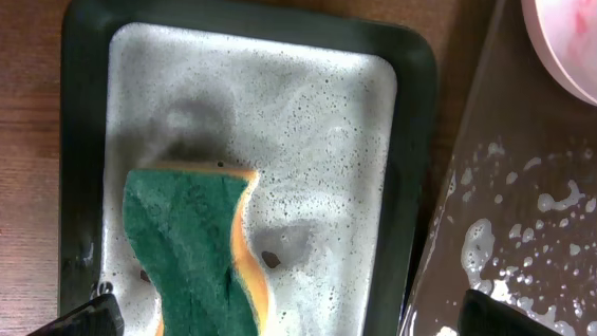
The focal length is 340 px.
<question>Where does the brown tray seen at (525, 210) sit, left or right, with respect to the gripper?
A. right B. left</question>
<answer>A</answer>
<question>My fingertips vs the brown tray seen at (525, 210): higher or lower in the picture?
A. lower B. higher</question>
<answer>A</answer>
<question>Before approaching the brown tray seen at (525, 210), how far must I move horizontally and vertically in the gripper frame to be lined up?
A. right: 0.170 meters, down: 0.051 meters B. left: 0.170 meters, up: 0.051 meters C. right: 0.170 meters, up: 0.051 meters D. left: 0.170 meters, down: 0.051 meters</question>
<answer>A</answer>
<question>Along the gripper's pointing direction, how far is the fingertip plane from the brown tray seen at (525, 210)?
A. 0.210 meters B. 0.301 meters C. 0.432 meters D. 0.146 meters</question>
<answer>D</answer>
